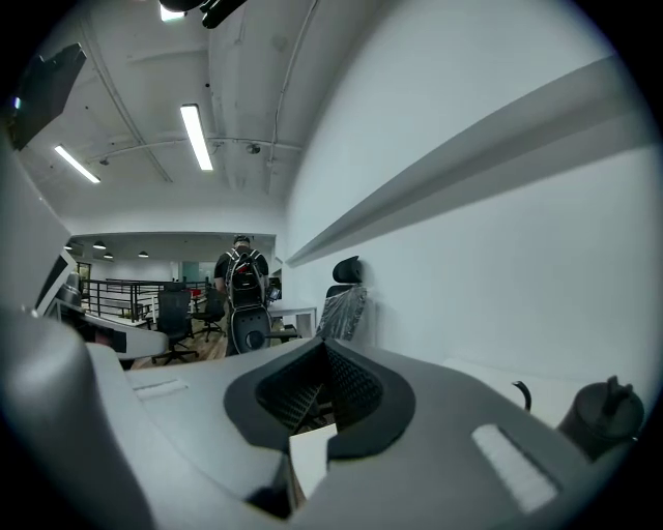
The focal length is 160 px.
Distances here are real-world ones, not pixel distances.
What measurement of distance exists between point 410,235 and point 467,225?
0.28 m

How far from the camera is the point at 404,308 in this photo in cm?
72.4

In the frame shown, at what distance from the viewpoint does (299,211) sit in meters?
2.10

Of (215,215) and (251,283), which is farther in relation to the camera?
(215,215)

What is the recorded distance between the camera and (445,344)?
50.7cm

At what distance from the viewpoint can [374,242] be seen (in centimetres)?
96.2

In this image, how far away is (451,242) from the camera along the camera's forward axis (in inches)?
20.59

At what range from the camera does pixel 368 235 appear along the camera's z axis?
1.02 m

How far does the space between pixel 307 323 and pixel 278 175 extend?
2.79 metres

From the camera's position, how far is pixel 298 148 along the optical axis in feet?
6.89

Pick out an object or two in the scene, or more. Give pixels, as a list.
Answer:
- kettle (607, 411)

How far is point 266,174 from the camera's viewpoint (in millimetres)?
2833

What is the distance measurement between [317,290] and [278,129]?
2331 mm

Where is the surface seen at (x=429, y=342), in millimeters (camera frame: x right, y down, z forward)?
(442, 358, 576)

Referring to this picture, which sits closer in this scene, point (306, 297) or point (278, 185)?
point (306, 297)

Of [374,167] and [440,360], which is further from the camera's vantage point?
[374,167]

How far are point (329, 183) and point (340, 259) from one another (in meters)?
0.65

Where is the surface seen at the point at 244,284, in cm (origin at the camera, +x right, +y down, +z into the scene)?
(-76.8, 20.6, 130.8)
